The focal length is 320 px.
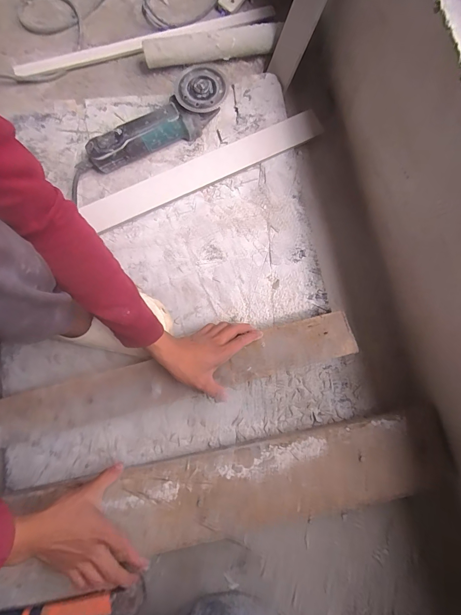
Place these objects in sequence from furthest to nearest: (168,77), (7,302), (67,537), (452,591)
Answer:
(168,77) > (452,591) > (67,537) > (7,302)

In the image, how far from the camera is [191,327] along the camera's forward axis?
602 mm

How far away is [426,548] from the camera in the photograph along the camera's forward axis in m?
0.52

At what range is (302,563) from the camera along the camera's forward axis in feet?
1.80

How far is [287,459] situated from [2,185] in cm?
50.4

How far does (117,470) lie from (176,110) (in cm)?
62.7

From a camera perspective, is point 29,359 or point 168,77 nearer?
point 29,359

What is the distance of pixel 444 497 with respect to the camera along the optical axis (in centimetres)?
50.5

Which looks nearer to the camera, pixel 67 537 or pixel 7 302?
pixel 7 302

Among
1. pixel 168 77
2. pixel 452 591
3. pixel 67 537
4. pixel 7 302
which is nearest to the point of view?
pixel 7 302

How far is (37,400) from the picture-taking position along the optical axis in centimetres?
55.0

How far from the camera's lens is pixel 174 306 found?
0.61 meters

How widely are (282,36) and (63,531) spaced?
2.928 ft

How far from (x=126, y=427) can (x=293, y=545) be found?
34.1 centimetres

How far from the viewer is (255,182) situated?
2.084 feet

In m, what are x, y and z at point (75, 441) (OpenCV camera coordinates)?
(-0.266, 0.228, 0.585)

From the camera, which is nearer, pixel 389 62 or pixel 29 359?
pixel 389 62

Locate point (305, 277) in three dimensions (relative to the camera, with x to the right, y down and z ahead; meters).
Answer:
(0.144, -0.059, 0.606)

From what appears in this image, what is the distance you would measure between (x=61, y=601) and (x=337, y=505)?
0.46 meters

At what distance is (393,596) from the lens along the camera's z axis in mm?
533

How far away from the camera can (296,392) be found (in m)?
0.58

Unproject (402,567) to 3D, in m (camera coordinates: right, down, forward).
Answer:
(0.277, 0.414, 0.535)

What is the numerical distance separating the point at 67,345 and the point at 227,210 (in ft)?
1.28
